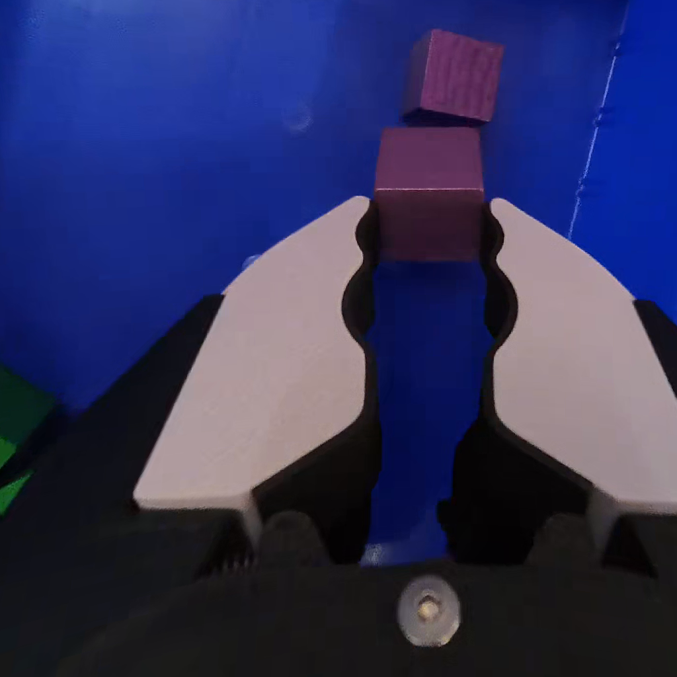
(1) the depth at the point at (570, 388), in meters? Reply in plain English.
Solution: The depth of the point at (570, 388) is 0.075 meters.
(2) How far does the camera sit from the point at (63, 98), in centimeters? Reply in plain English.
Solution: The point at (63, 98) appears at a camera distance of 13.5 centimeters.
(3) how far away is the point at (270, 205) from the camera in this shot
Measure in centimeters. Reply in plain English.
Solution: The distance from the camera to the point at (270, 205) is 14.8 centimeters.
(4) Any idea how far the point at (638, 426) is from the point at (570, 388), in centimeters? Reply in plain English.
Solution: Going straight from the point at (638, 426) to the point at (570, 388) covers 1.0 centimeters.
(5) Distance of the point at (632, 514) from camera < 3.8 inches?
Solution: Yes.
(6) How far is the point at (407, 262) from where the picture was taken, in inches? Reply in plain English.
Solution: Relative to the camera, the point at (407, 262) sits at a depth of 6.2 inches.
